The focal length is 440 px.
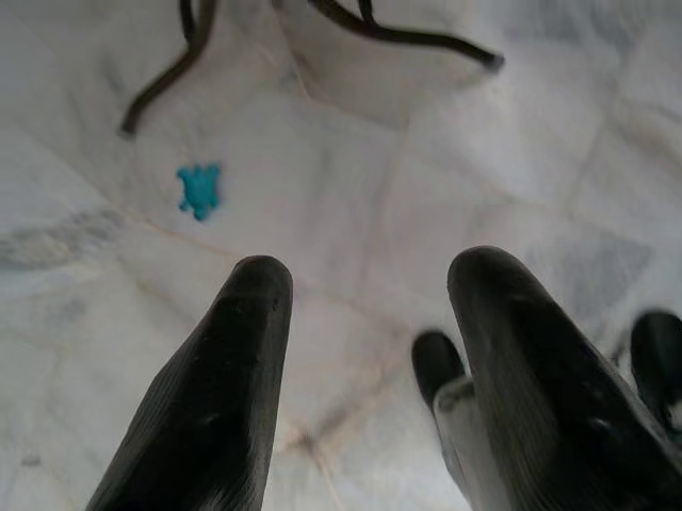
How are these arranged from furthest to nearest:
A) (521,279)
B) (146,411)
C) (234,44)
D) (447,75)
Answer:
(234,44) → (447,75) → (521,279) → (146,411)

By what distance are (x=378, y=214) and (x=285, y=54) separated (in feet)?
1.096

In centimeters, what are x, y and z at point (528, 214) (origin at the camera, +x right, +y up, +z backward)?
(27.6, 6.1, -65.5)

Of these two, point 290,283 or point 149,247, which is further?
point 149,247

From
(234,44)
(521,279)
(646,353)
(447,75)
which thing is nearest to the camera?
(521,279)

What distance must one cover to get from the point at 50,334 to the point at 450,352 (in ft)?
2.143

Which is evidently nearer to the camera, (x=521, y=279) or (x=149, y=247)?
(x=521, y=279)

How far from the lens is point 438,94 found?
2.277 feet

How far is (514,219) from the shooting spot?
0.657 metres

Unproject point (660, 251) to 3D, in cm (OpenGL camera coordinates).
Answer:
(45.8, 0.4, -62.9)

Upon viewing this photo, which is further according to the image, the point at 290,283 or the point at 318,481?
the point at 318,481

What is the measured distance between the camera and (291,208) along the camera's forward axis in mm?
696

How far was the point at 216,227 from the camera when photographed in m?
0.703

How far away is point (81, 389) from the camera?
707 millimetres

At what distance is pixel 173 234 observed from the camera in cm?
71.1

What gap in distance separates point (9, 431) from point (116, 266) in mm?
326

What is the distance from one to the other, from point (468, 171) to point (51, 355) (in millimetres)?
745

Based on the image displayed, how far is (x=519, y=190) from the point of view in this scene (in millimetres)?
661

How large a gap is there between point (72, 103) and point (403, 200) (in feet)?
2.190

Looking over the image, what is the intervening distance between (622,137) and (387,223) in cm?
37.9

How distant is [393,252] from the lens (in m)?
0.671

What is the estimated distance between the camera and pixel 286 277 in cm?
9.8

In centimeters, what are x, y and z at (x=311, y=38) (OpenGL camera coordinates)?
(-5.9, 37.4, -74.7)
